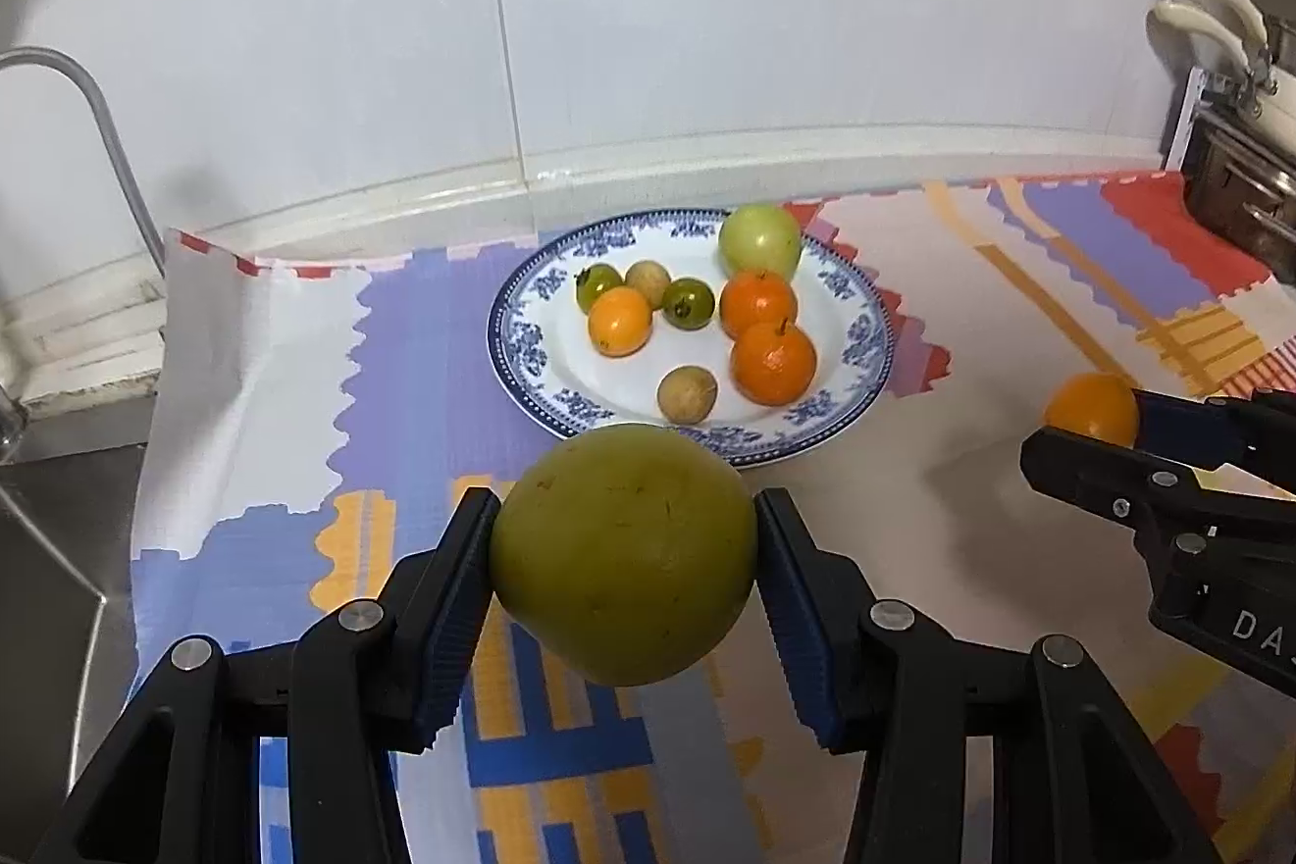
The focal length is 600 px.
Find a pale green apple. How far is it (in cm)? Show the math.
Pixel: (758, 240)
Endpoints: (718, 235), (802, 246)
Span in the image = sqrt((802 - 718)**2 + (246 - 235)**2) = 85 px
Actual span ~ 4.8 cm
Depth = focal length * actual span / span in the image = 600 * 4.8 / 85 = 33.9 cm
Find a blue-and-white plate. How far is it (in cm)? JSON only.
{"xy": [525, 349], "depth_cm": 30.7}
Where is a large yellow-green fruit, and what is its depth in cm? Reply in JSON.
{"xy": [621, 553], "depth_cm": 8.6}
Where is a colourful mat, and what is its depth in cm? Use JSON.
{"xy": [238, 426], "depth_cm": 28.9}
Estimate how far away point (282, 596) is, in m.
0.210
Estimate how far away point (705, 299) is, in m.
0.316
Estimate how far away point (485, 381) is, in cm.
30.7
